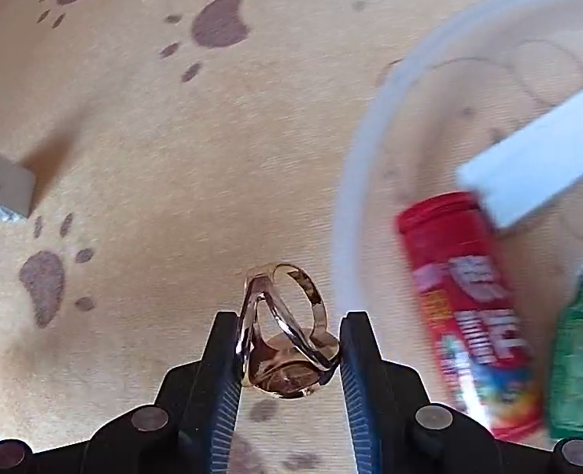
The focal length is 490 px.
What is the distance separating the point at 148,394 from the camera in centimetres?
21.5

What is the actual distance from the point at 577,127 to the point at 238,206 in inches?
6.03

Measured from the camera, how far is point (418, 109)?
0.208m

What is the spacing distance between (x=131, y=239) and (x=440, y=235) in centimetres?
15.4

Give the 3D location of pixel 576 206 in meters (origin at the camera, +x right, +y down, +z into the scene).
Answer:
(0.117, -0.011, 0.175)

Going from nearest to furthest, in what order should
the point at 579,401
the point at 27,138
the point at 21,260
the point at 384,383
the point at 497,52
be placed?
the point at 384,383, the point at 579,401, the point at 497,52, the point at 21,260, the point at 27,138

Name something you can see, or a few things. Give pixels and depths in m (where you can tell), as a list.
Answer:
- clear plastic bowl (372,119)
- red candy tube (466,316): 0.152 m

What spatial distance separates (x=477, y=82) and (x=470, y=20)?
0.034 meters

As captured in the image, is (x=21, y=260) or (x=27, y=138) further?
(x=27, y=138)

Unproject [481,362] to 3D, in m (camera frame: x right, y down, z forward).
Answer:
(0.062, 0.042, 0.147)

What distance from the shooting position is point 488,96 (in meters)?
0.199

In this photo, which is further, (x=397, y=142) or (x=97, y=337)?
(x=97, y=337)

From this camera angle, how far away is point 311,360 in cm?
11.9

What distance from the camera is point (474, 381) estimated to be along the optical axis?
5.75 inches

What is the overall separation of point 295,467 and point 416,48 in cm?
19.7

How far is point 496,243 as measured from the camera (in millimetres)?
168

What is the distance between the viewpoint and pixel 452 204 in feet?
0.544

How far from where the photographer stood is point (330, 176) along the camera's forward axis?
0.214 metres
